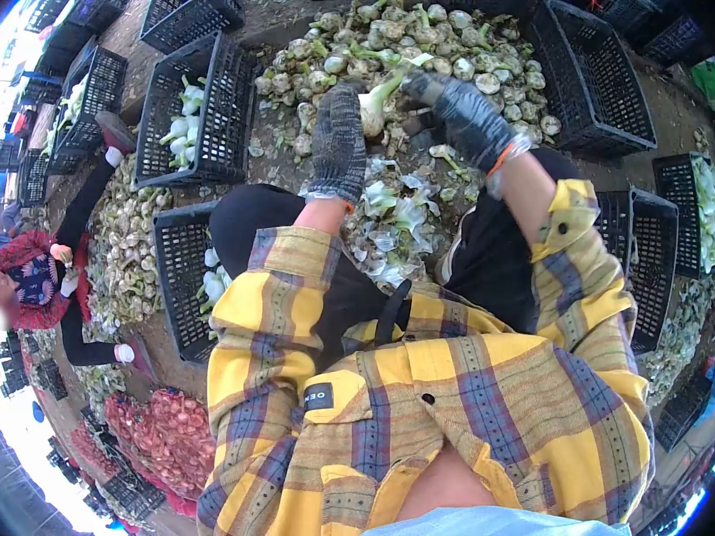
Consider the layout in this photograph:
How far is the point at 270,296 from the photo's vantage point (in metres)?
0.26

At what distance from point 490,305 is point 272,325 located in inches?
12.00

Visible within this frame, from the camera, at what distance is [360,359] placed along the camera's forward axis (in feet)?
0.91

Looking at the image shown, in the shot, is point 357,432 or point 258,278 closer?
point 357,432

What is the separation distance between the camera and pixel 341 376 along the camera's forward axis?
24.6cm

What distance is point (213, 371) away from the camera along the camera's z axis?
9.47 inches

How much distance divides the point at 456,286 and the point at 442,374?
0.20 m

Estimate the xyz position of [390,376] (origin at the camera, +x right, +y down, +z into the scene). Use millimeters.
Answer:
(32, 105, 249)

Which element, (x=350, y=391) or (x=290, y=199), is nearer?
(x=350, y=391)

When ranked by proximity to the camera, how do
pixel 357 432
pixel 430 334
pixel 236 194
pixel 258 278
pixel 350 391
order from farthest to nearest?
pixel 430 334
pixel 236 194
pixel 258 278
pixel 350 391
pixel 357 432

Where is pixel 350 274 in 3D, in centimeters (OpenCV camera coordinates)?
(-1.1, 1.0, 40.6)

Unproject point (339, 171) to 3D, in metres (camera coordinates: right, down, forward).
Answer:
(-0.017, -0.094, 0.256)

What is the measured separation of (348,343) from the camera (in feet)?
1.18

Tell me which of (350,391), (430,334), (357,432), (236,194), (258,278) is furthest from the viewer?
(430,334)

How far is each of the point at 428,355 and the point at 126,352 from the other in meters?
1.30

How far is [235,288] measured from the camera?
0.26 meters

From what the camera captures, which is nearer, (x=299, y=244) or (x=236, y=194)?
(x=299, y=244)

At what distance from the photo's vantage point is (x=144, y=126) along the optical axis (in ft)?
1.83

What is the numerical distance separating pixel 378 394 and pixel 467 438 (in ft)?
0.34

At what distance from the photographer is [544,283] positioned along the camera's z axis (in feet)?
0.87

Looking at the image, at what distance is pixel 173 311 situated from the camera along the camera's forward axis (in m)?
0.65

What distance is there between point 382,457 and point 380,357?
0.11 meters

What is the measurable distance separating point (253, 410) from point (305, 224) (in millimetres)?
191
